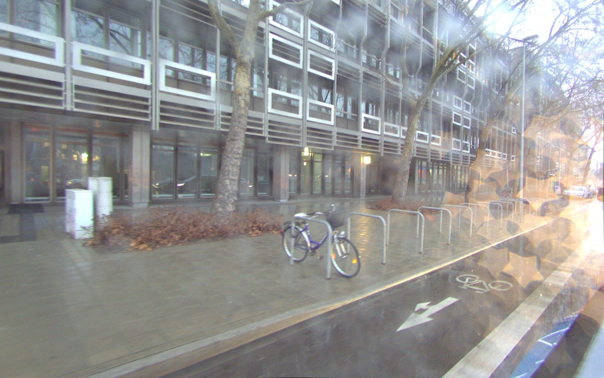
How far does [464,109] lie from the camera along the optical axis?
103 ft

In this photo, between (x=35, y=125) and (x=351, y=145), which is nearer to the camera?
(x=35, y=125)

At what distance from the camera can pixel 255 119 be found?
562 inches

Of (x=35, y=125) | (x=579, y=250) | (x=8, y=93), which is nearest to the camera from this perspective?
(x=579, y=250)

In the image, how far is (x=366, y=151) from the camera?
22.7 metres

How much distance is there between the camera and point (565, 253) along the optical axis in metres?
6.94

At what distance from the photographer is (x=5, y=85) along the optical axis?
9.27 m

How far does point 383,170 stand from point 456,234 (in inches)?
820

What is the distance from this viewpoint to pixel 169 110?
12554 mm

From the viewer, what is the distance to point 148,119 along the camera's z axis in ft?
36.0

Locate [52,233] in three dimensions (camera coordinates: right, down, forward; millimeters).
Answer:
(-5582, 1058, 7105)

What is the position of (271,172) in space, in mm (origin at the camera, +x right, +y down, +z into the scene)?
(-1748, -796, 20210)

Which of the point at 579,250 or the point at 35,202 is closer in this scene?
the point at 579,250

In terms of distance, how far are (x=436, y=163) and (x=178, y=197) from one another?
25.7m

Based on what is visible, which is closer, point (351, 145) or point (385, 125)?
point (351, 145)

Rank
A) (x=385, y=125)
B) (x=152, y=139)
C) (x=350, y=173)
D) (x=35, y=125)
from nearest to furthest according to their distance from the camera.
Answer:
(x=35, y=125), (x=152, y=139), (x=385, y=125), (x=350, y=173)

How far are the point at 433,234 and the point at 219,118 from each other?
914 centimetres

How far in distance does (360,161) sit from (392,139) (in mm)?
2731

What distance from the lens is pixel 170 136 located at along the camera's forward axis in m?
15.7

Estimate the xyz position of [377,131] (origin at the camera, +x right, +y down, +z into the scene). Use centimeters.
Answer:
(534, -347, 2093)

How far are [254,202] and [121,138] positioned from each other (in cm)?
679

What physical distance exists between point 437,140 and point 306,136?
18937 millimetres

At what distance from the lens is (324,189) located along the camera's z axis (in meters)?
25.9
